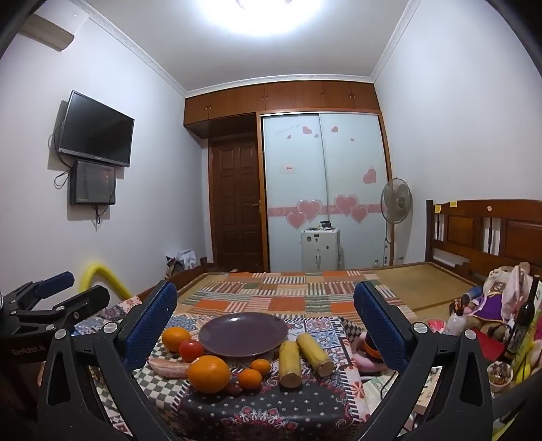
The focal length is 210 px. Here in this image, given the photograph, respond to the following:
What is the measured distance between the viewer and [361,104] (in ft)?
6.856

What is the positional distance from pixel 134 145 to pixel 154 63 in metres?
1.034

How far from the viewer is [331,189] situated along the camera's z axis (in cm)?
225.3

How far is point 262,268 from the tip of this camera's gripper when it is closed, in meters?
2.874

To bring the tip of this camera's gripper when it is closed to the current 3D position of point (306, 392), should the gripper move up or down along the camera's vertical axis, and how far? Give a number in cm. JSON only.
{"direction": "down", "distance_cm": 22.1}

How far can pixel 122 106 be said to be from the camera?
1.284m

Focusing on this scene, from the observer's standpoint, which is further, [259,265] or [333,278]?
[259,265]

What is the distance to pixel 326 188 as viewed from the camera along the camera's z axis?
2264mm

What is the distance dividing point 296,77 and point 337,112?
0.696m

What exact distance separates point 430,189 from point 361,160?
97.3 cm

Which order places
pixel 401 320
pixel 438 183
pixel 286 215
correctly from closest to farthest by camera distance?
pixel 401 320 → pixel 438 183 → pixel 286 215

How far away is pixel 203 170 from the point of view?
3097mm

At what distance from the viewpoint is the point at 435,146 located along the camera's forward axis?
115.2 centimetres

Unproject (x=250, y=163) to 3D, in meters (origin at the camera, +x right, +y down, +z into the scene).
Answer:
(-0.212, -0.899, 2.980)

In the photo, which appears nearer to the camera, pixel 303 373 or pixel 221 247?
pixel 303 373

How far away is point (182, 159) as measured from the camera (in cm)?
247.3

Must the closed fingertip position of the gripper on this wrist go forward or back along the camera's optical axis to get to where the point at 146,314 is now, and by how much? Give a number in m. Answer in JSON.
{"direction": "back", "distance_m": 0.049}

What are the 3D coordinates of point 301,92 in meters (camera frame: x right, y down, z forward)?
(0.457, -1.637, 2.189)

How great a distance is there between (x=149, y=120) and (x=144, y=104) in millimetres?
192

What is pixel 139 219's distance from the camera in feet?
5.445

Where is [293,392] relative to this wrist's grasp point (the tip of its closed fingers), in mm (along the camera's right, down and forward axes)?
(42, 221, 115)

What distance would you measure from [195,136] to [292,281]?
8.400ft

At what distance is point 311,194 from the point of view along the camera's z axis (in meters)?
2.302

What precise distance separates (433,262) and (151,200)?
2.621 metres

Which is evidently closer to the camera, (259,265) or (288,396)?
(288,396)

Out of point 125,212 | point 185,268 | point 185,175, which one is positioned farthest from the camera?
point 185,175

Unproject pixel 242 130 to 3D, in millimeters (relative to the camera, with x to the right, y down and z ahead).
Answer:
(-326, -1381, 2846)
